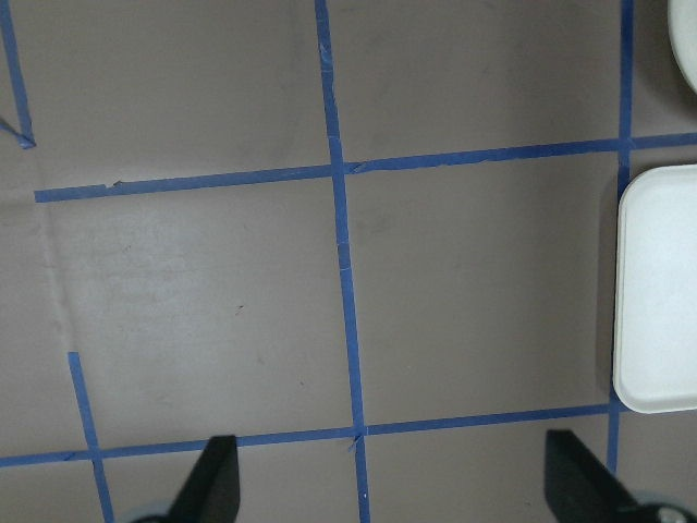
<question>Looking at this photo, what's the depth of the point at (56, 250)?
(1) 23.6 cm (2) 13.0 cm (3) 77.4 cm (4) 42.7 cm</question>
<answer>(4)</answer>
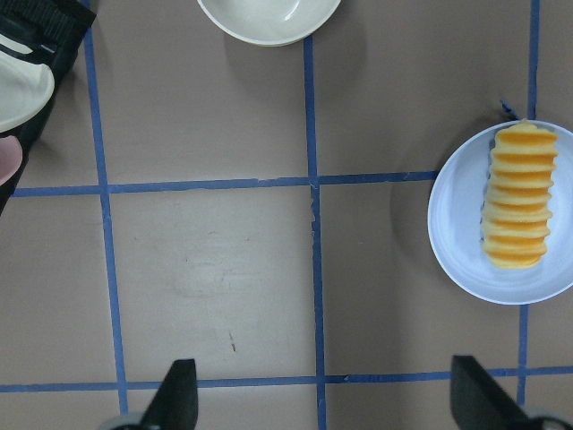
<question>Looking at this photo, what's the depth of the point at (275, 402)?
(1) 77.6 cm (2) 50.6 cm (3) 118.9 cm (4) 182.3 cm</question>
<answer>(2)</answer>
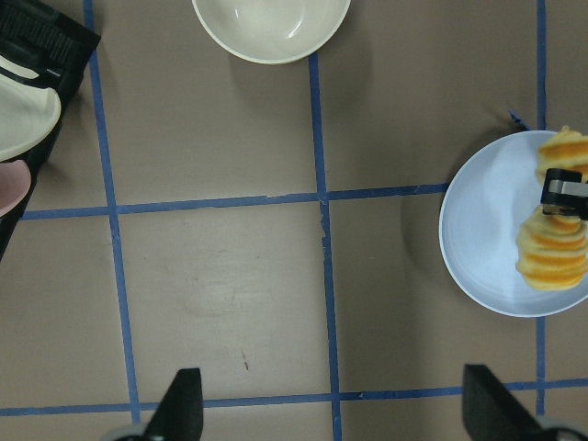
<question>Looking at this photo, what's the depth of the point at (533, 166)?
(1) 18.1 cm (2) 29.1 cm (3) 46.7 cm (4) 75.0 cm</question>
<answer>(3)</answer>
